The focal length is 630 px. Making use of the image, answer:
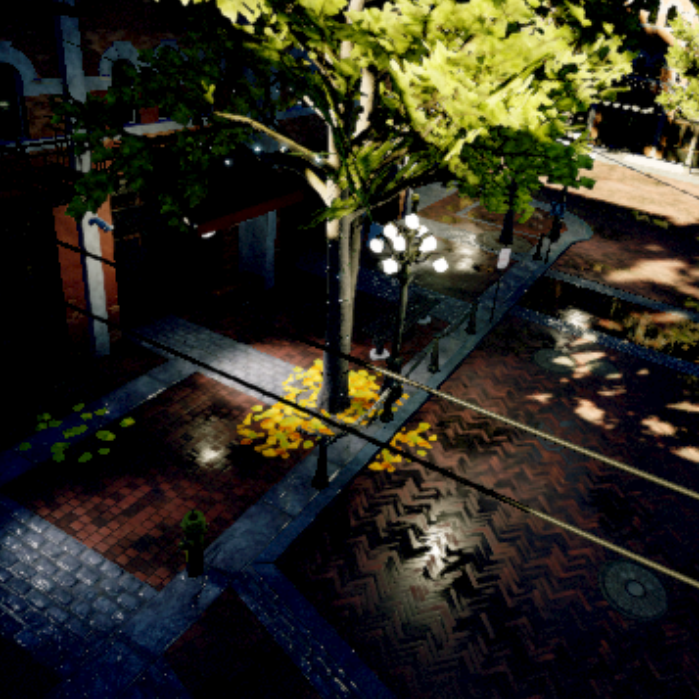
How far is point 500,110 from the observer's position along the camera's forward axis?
5.74 meters

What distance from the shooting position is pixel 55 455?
1056 cm

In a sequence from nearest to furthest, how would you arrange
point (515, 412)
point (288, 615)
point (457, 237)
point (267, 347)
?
point (288, 615), point (515, 412), point (267, 347), point (457, 237)

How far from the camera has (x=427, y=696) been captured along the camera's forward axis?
7649mm

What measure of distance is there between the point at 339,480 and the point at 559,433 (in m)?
4.40

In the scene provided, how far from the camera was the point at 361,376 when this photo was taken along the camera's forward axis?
1277cm

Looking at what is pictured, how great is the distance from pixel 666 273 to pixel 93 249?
16.5 metres

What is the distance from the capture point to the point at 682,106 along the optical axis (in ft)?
94.8

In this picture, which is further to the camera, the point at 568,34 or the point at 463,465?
the point at 463,465

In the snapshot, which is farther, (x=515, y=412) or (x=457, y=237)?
(x=457, y=237)

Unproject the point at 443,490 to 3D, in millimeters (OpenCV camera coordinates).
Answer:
(1593, 2262, 10419)

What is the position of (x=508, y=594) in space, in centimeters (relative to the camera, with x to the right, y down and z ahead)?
(223, 333, 880)

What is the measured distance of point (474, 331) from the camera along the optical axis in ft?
47.6

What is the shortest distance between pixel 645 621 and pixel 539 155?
21.0 feet

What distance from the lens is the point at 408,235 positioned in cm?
1050

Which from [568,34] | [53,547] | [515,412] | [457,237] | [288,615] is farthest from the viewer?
[457,237]

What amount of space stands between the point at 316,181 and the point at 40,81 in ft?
14.7

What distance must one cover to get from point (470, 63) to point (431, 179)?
1.93 metres

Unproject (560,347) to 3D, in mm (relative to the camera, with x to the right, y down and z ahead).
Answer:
(5112, -56, 14552)

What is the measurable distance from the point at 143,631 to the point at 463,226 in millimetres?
16065

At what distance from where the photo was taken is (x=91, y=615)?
8.31 meters

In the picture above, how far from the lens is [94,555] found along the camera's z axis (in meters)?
9.04

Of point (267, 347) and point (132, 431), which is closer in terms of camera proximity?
point (132, 431)
